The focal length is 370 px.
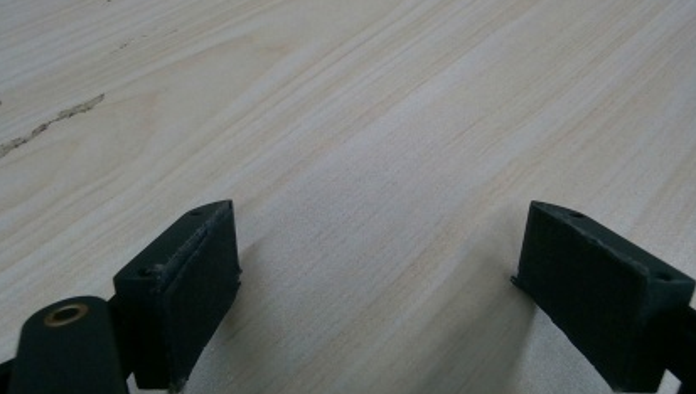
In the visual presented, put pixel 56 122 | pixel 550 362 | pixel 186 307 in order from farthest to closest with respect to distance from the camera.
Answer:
pixel 56 122 → pixel 550 362 → pixel 186 307

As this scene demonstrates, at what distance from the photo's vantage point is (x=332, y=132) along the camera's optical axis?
0.130m

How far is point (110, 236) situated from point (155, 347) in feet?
0.223

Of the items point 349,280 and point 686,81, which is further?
point 686,81

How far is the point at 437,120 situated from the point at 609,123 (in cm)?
6.3

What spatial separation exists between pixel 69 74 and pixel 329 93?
103 mm

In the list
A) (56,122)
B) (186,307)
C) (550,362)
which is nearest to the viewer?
(186,307)

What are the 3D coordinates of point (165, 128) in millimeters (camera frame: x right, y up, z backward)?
(-65, 25, -131)

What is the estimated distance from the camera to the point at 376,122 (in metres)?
0.132

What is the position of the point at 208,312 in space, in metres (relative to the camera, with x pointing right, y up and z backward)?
(-0.028, -0.023, -0.073)

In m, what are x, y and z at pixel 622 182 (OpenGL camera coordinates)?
(0.092, 0.005, -0.121)

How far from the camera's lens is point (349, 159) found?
0.125 metres

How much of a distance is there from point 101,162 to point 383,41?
4.54 inches

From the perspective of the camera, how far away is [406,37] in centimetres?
15.2

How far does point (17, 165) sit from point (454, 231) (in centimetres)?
14.7

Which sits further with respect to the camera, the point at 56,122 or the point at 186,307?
the point at 56,122

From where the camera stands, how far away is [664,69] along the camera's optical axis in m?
0.144

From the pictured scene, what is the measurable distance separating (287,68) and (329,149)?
0.042m

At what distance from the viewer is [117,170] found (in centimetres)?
12.3

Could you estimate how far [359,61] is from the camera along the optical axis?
14.6cm

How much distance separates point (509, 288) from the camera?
105 millimetres

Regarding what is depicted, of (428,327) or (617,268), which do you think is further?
(428,327)

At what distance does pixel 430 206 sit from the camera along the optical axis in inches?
4.62
